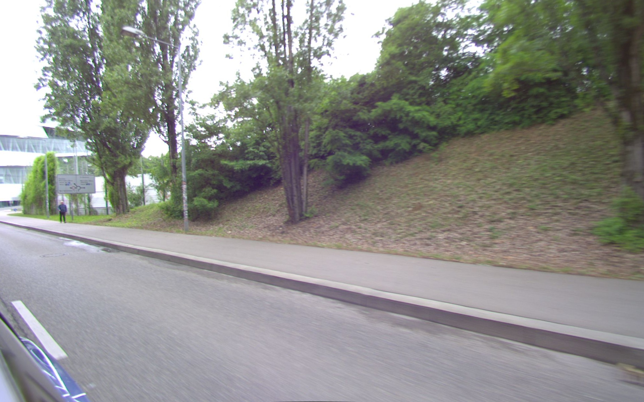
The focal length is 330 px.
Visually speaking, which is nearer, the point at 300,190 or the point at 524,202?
the point at 524,202

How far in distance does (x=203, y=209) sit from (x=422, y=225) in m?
11.9

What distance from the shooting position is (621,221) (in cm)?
689

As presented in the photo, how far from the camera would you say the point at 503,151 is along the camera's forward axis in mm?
11857

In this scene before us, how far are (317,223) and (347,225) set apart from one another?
137cm

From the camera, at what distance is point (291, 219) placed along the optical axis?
1322cm

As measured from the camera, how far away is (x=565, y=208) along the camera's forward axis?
27.5 feet

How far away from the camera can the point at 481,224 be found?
909cm

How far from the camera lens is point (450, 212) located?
1008 cm

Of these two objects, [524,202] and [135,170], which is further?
[135,170]

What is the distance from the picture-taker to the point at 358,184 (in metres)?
14.4

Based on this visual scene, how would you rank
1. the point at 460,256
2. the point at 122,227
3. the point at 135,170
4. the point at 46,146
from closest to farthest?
1. the point at 460,256
2. the point at 122,227
3. the point at 135,170
4. the point at 46,146

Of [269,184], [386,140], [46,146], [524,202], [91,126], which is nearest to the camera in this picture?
[524,202]

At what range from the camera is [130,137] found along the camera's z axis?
2441cm

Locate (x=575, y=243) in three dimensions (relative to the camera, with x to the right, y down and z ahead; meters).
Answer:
(5.44, 0.90, 7.04)

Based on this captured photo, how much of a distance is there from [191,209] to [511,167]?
1451cm

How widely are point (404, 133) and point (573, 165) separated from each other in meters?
6.86

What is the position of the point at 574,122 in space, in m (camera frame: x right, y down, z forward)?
(8.83, -2.59, 11.45)

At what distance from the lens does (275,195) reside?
17.2 meters

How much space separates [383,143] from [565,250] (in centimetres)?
870

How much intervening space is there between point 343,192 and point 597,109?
9386 millimetres

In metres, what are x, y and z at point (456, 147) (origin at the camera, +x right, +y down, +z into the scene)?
(5.59, -2.04, 13.44)
